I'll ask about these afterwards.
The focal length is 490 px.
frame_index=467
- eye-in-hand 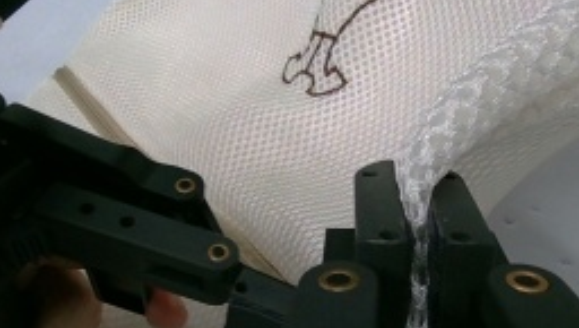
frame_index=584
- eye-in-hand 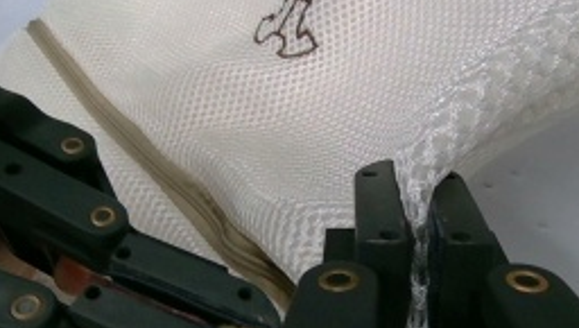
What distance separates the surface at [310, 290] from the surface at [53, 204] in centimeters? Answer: About 9 centimetres apart.
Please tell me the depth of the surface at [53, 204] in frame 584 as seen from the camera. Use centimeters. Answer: Roughly 13 centimetres.
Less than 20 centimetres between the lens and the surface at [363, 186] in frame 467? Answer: Yes
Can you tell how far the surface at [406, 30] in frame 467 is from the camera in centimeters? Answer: About 22 centimetres from the camera.
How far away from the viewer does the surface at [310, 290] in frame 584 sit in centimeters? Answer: About 7 centimetres from the camera.
